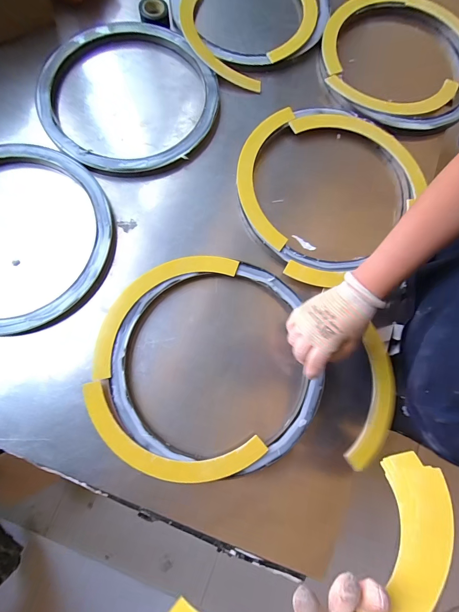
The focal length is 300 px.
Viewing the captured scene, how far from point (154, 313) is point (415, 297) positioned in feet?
1.42

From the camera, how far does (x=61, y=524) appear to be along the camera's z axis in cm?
109.0

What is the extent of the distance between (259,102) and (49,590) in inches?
64.01

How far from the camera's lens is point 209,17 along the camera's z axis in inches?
26.62

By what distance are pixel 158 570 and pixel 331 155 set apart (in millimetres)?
1382

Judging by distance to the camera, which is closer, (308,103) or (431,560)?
(431,560)

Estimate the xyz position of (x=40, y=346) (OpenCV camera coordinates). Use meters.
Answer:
(-0.306, 0.066, 0.492)

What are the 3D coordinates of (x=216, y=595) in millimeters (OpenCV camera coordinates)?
(-45, 982, 1032)

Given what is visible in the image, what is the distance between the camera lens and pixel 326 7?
680mm

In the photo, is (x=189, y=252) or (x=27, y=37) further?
(x=27, y=37)

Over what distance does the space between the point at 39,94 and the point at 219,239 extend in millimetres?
438

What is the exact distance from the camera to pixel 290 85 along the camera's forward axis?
25.00 inches

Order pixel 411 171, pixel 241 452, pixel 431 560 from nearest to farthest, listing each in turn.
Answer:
pixel 431 560 < pixel 241 452 < pixel 411 171

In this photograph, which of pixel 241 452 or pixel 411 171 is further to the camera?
pixel 411 171

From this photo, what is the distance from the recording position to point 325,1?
68.8 centimetres

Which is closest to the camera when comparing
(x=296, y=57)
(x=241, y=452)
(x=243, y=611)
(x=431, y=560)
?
(x=431, y=560)

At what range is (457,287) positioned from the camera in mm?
368

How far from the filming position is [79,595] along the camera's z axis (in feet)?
3.56

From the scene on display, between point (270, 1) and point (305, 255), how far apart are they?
640 mm

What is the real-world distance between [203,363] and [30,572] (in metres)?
1.17

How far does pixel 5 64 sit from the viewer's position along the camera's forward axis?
23.98 inches

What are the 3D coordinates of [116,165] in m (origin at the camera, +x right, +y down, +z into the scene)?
(-0.205, -0.256, 0.554)

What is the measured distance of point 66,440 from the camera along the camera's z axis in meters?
0.46
